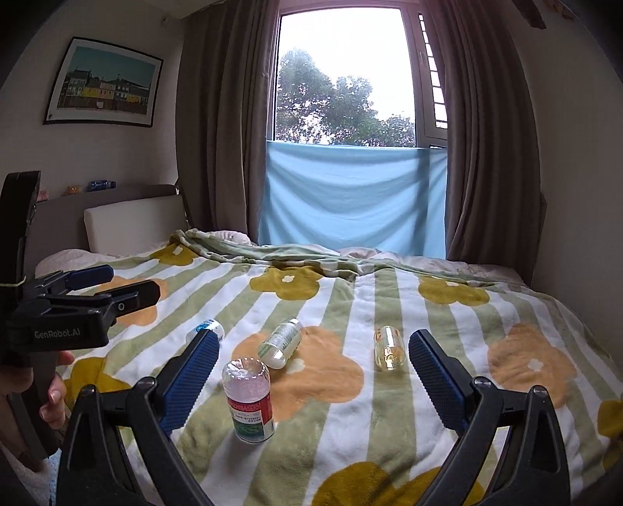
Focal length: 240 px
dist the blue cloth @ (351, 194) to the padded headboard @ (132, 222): 45 inches.
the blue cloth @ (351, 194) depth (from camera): 50 inches.
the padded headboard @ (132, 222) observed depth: 36 inches.
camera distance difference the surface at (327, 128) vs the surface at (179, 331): 28 inches.
